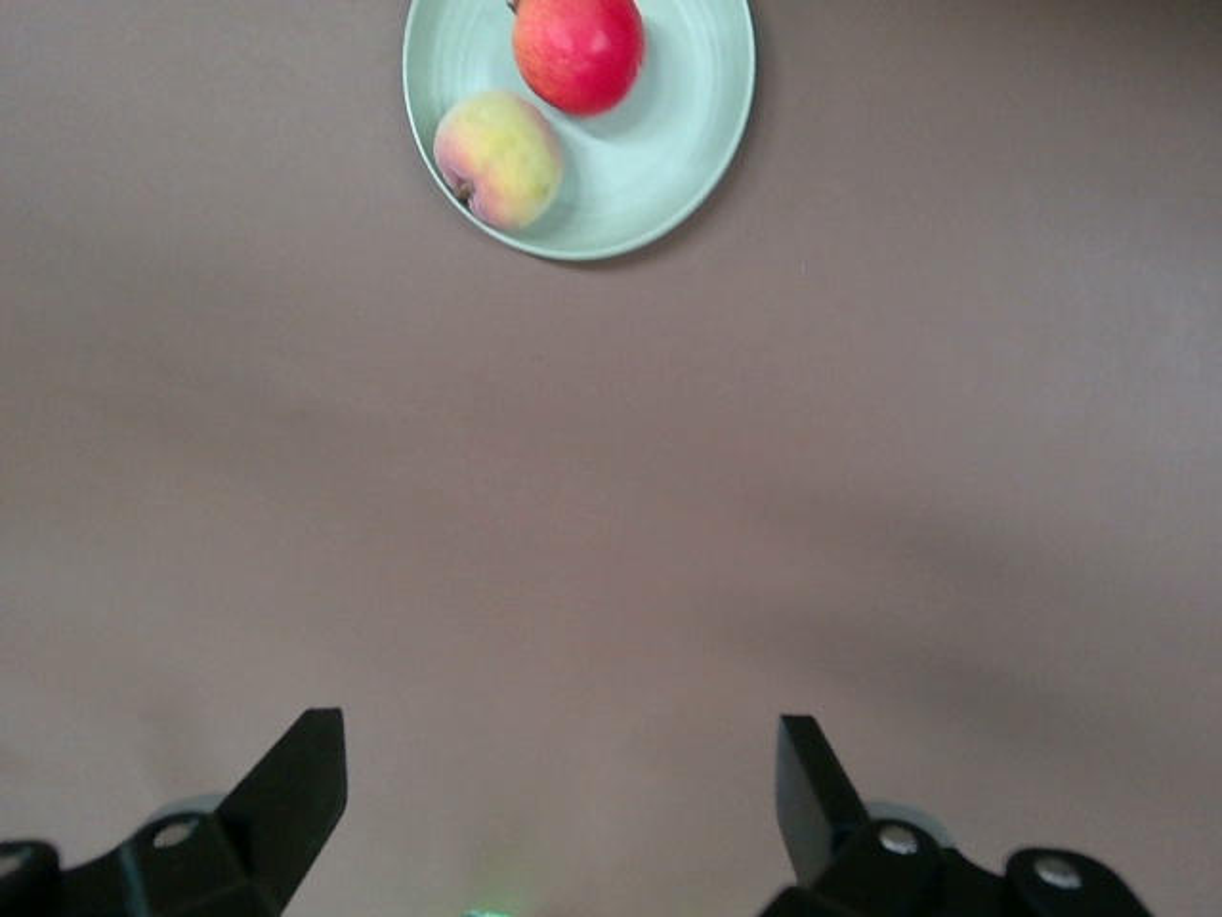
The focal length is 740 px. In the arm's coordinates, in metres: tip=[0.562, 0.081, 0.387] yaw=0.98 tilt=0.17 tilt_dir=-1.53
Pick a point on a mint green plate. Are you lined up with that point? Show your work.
Mint green plate: pixel (642, 163)
Spot straight below the gripper: (668, 430)
Gap right in the picture ≈ -0.017 m
Gap up in the picture ≈ 0.181 m
Picture right, in the arm's axes = (cos(yaw), sin(yaw)) = (cos(0.98), sin(0.98)) = (0.557, 0.830)
Picture up, in the arm's axes = (-sin(yaw), cos(yaw)) = (-0.830, 0.557)
Move = gap right × picture right + gap up × picture up = -0.017 × (0.557, 0.830) + 0.181 × (-0.830, 0.557) = (-0.160, 0.087) m
Target = tip + move = (0.562, 0.081) + (-0.160, 0.087) = (0.402, 0.168) m
Length of the move = √((-0.160)² + 0.087²) = 0.182 m
Lined up (within 0.02 m)? 0.182 ≥ 0.02, so no
